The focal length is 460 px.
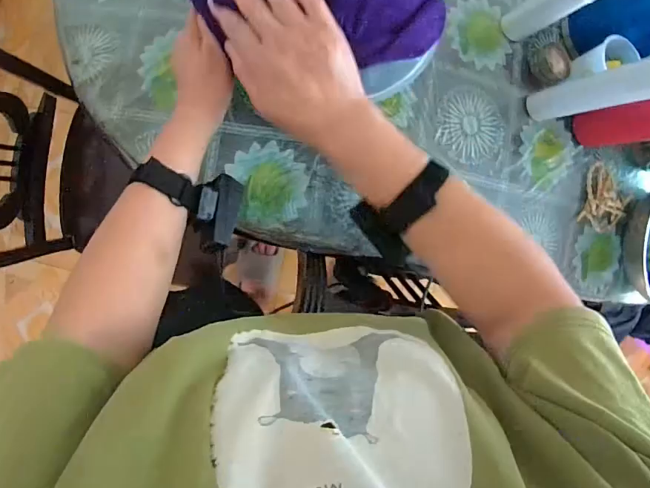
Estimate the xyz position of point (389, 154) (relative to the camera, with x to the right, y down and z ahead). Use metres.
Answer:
(0.052, -0.071, 0.357)

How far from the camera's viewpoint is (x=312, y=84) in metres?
0.362

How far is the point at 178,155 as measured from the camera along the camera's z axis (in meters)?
0.380

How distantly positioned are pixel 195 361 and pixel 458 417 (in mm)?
163

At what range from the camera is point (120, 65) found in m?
0.548

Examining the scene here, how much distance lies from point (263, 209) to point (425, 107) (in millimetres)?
268

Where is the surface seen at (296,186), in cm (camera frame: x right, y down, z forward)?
(-3.8, -7.5, 59.9)

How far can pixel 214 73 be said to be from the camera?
396 millimetres

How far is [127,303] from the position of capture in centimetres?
33.9

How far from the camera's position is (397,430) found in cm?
23.4

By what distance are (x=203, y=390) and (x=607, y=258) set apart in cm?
71.7

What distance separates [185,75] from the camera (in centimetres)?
38.8

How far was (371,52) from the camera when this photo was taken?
0.379 metres

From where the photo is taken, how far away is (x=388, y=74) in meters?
0.478

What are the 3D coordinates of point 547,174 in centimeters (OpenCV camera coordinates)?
(35.2, -10.4, 65.1)

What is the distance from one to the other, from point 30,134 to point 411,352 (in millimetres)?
853
